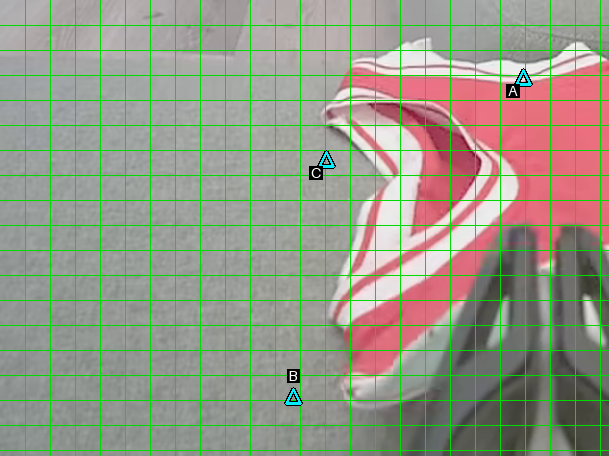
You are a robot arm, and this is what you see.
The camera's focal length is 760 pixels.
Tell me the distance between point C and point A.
13.9 cm
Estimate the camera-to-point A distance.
41.6 cm
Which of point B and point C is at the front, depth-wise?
Point B
